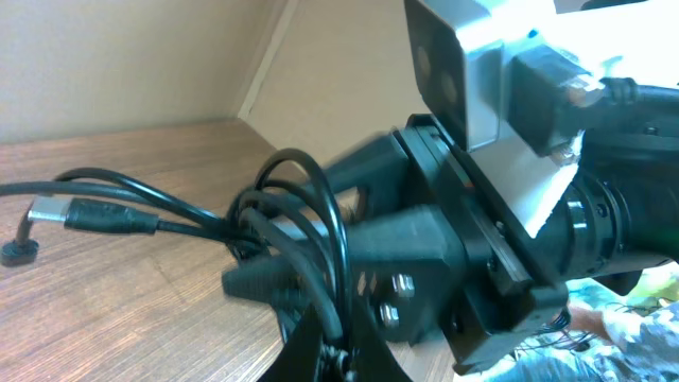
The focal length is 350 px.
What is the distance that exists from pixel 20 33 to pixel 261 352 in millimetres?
551

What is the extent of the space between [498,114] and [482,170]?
0.035 m

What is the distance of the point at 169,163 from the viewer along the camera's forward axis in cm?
68.3

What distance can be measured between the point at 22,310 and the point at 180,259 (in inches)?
7.41

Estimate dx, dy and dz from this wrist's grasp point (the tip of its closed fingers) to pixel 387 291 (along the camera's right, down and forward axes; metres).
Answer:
(0.019, 0.003, 0.032)

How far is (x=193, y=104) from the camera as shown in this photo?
80.4 cm

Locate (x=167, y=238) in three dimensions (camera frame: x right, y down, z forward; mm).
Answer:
(-278, 75, 551)

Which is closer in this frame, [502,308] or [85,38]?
[502,308]

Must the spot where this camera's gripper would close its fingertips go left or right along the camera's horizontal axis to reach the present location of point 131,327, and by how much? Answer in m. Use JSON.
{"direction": "left", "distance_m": 0.260}

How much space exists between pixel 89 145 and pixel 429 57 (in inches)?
27.14

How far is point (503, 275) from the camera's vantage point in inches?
4.40

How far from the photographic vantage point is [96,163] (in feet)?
1.925

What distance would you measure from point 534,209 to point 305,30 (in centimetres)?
81.2

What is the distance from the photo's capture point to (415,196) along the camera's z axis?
0.139 meters

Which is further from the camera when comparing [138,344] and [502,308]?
[138,344]

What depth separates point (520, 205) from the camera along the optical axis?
0.120 m

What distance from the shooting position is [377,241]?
4.52 inches

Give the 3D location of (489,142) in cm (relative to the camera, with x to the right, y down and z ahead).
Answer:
(4.8, -1.6, 11.1)

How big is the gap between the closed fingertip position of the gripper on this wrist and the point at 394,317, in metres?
0.044

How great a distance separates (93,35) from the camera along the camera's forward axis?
1.766 feet

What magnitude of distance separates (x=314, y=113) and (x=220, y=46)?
10.22 inches

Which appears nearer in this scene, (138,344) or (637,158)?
(637,158)

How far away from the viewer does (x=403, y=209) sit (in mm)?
150

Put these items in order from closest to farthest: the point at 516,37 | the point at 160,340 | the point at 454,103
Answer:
the point at 516,37, the point at 454,103, the point at 160,340

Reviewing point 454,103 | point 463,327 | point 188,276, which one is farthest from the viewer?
point 188,276

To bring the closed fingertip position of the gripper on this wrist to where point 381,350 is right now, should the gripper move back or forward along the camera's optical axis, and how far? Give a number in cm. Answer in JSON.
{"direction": "back", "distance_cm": 3.1}

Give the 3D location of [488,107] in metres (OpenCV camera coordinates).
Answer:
(0.044, -0.025, 0.101)
